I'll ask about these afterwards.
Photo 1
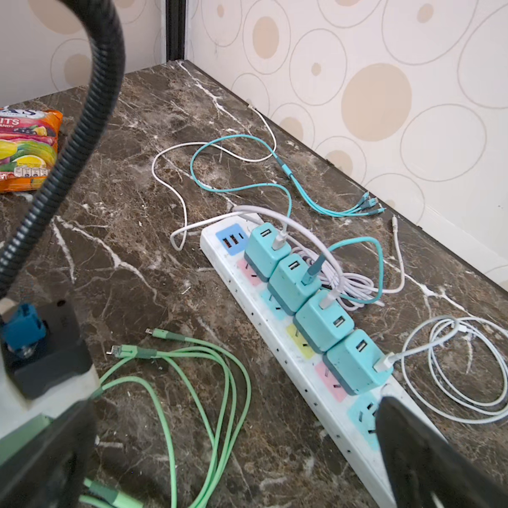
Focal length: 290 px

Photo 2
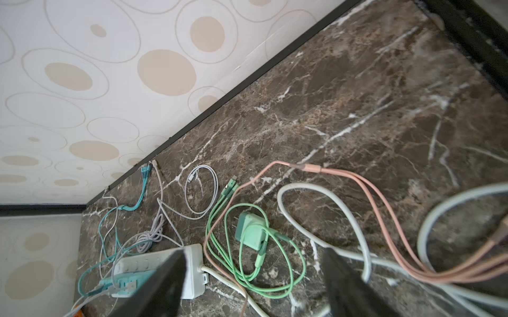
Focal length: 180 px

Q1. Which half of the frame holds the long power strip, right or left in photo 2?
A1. left

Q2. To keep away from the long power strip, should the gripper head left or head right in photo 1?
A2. left

